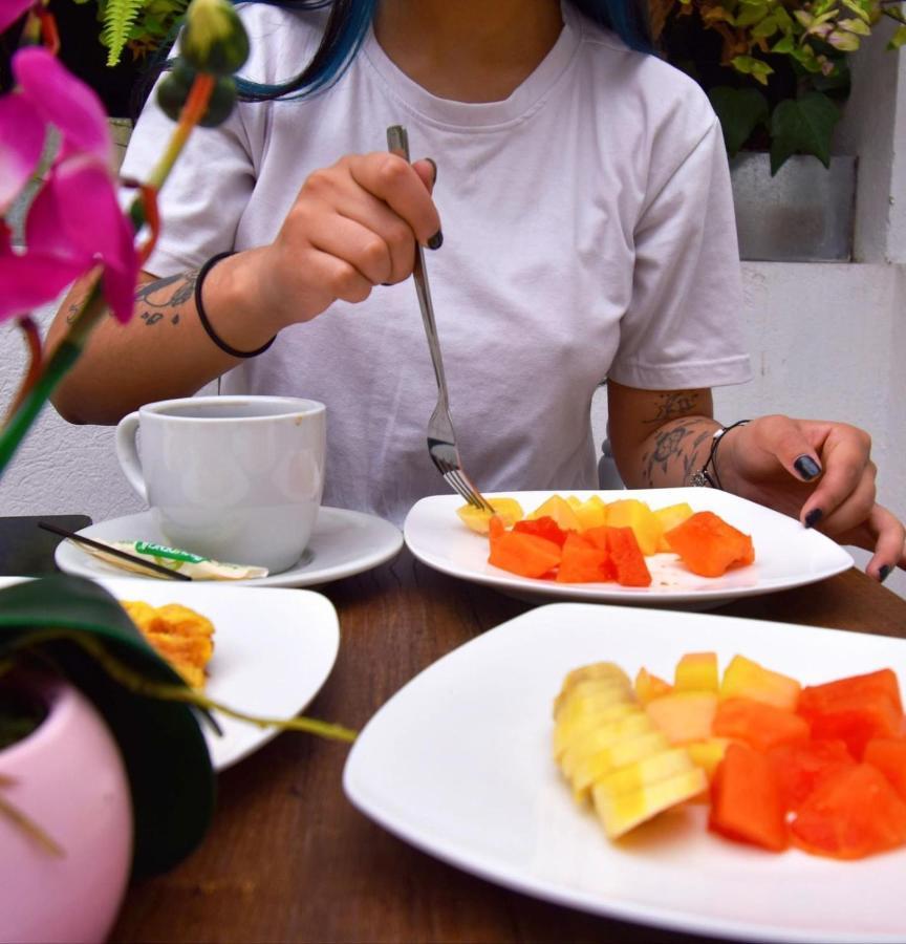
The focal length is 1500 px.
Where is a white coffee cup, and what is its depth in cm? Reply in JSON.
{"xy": [230, 473], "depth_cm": 63.4}
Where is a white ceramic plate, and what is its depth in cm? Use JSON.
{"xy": [667, 574], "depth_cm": 66.1}
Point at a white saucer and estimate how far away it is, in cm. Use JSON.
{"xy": [314, 567], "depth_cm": 64.7}
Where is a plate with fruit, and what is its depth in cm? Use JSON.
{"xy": [623, 544], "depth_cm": 64.5}
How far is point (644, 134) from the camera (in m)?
0.90
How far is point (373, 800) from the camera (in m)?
0.44
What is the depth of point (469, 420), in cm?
87.6
